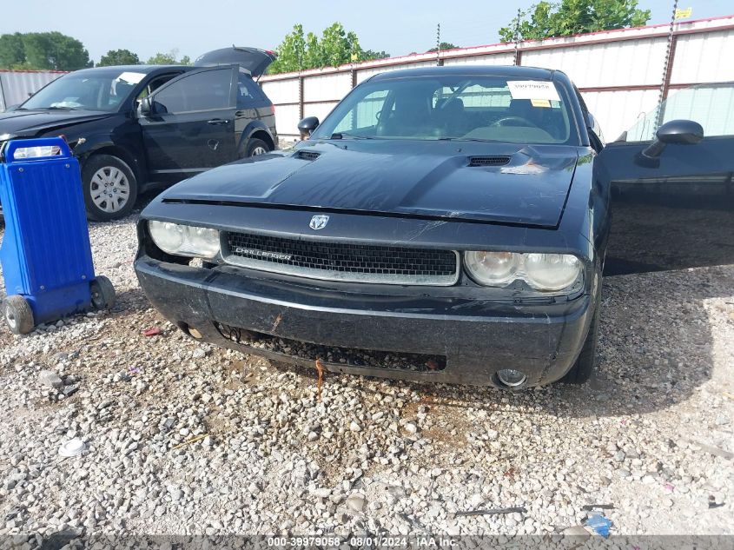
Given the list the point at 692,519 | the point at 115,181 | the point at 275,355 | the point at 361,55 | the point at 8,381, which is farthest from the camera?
the point at 361,55

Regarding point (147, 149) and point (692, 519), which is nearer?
point (692, 519)

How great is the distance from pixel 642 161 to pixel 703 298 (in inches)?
53.5

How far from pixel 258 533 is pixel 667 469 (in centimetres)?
149

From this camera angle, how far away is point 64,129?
5.44m

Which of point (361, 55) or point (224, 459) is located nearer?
point (224, 459)

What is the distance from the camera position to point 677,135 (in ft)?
9.11

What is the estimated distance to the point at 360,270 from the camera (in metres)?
1.97

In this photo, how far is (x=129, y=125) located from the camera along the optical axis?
5980mm

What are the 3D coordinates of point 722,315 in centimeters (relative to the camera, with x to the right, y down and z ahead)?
(226, 26, 342)

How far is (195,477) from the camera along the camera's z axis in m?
1.95

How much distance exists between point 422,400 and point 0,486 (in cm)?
165

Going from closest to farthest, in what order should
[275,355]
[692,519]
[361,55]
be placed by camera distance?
[692,519] < [275,355] < [361,55]

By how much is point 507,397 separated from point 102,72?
20.7ft

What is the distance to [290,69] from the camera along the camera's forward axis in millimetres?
35094

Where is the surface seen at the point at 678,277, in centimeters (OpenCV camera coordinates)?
(239, 2, 413)

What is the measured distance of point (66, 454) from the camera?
2082 mm

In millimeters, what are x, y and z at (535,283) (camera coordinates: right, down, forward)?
(567, 29, 1812)

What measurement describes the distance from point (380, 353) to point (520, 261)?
0.65m

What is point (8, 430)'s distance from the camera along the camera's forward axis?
87.8 inches

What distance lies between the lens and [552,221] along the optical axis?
69.7 inches

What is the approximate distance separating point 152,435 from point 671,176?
2.94m

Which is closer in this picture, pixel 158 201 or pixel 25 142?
pixel 158 201
